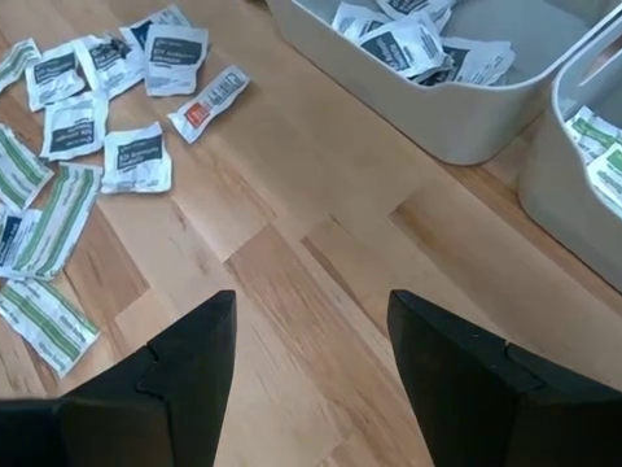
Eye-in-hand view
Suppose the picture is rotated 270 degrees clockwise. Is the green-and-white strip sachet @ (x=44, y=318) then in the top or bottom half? bottom
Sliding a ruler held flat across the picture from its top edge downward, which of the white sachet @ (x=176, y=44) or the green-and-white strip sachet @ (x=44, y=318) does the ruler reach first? the white sachet
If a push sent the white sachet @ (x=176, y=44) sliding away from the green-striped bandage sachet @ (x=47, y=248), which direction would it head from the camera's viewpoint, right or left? right
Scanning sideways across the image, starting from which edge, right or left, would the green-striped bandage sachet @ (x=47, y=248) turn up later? right
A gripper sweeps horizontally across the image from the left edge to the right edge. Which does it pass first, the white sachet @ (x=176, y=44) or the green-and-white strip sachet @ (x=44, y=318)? the green-and-white strip sachet
